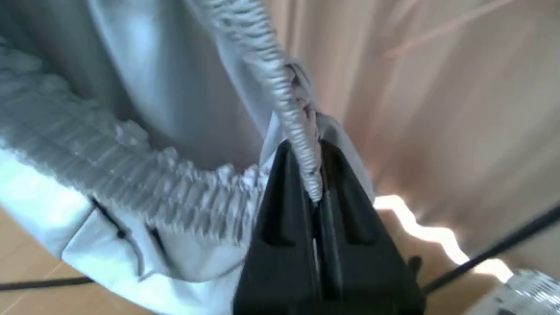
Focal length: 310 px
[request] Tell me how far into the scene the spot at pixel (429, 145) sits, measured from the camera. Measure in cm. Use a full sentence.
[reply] The camera is separated from the spot at pixel (429, 145) by 84.1 cm.
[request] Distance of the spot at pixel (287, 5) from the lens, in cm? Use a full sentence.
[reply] In camera coordinates, the spot at pixel (287, 5) has a depth of 74.8 cm.
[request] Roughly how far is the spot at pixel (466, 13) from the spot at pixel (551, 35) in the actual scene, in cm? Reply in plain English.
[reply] Straight-line distance, the spot at pixel (466, 13) to the spot at pixel (551, 35): 14.3 cm.
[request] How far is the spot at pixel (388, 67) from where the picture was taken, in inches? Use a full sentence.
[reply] Seen from the camera, the spot at pixel (388, 67) lies at a depth of 28.9 in.
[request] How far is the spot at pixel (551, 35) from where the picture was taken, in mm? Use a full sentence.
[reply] The z-distance from the camera to the spot at pixel (551, 35) is 527 mm.
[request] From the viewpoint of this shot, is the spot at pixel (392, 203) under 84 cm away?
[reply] Nope
